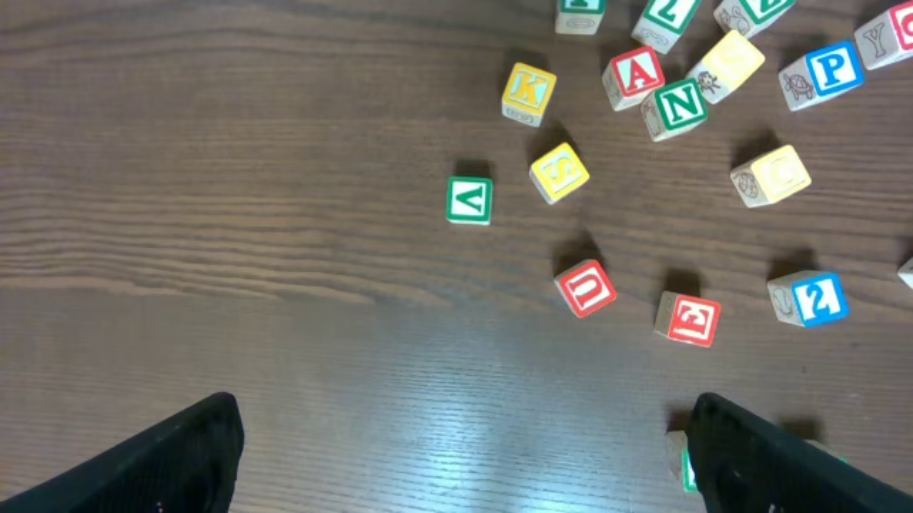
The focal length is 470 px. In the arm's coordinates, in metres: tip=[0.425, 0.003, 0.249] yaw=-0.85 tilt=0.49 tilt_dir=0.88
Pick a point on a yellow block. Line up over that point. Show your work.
Yellow block: pixel (733, 59)
Where the gripper would land: (485, 311)
Gap right in the picture ≈ 0.163 m
Gap up in the picture ≈ 0.174 m
Picture right, in the arm's axes = (cos(yaw), sin(yaw)) = (cos(-0.85), sin(-0.85)) = (0.660, -0.751)
Picture up, in the arm's axes = (-sin(yaw), cos(yaw)) = (0.751, 0.660)
Move = gap right · picture right + gap up · picture up = 0.163 · (0.660, -0.751) + 0.174 · (0.751, 0.660) = (0.238, -0.008) m
Goal = tip + move = (0.425, 0.003) + (0.238, -0.008) = (0.663, -0.005) m
Length of the move = √(0.238² + (-0.008)²) = 0.238 m
Lined up before the move (within 0.02 m)? 0.238 ≥ 0.02, so no
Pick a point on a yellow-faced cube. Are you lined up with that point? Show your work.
Yellow-faced cube: pixel (559, 175)
Where the gripper would land: (485, 311)
Gap right in the picture ≈ 0.050 m
Gap up in the picture ≈ 0.096 m
Picture right, in the arm's axes = (cos(yaw), sin(yaw)) = (cos(-0.85), sin(-0.85)) = (0.660, -0.751)
Picture up, in the arm's axes = (-sin(yaw), cos(yaw)) = (0.751, 0.660)
Move = gap right · picture right + gap up · picture up = 0.050 · (0.660, -0.751) + 0.096 · (0.751, 0.660) = (0.105, 0.026) m
Goal = tip + move = (0.425, 0.003) + (0.105, 0.026) = (0.530, 0.029) m
Length of the move = √(0.105² + 0.026²) = 0.108 m
Lined up (within 0.02 m)? 0.108 ≥ 0.02, so no
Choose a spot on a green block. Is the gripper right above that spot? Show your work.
Green block: pixel (471, 191)
Where the gripper would land: (485, 311)
Gap right in the picture ≈ -0.010 m
Gap up in the picture ≈ 0.085 m
Picture right, in the arm's axes = (cos(yaw), sin(yaw)) = (cos(-0.85), sin(-0.85)) = (0.660, -0.751)
Picture up, in the arm's axes = (-sin(yaw), cos(yaw)) = (0.751, 0.660)
Move = gap right · picture right + gap up · picture up = -0.010 · (0.660, -0.751) + 0.085 · (0.751, 0.660) = (0.057, 0.064) m
Goal = tip + move = (0.425, 0.003) + (0.057, 0.064) = (0.482, 0.067) m
Length of the move = √(0.057² + 0.064²) = 0.086 m
Lined up (within 0.02 m)? 0.086 ≥ 0.02, so no
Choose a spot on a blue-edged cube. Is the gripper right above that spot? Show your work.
Blue-edged cube: pixel (806, 292)
Where the gripper would land: (485, 311)
Gap right in the picture ≈ 0.211 m
Gap up in the picture ≈ 0.019 m
Picture right, in the arm's axes = (cos(yaw), sin(yaw)) = (cos(-0.85), sin(-0.85)) = (0.660, -0.751)
Picture up, in the arm's axes = (-sin(yaw), cos(yaw)) = (0.751, 0.660)
Move = gap right · picture right + gap up · picture up = 0.211 · (0.660, -0.751) + 0.019 · (0.751, 0.660) = (0.154, -0.146) m
Goal = tip + move = (0.425, 0.003) + (0.154, -0.146) = (0.579, -0.143) m
Length of the move = √(0.154² + (-0.146)²) = 0.212 m
Lined up (within 0.02 m)? 0.212 ≥ 0.02, so no
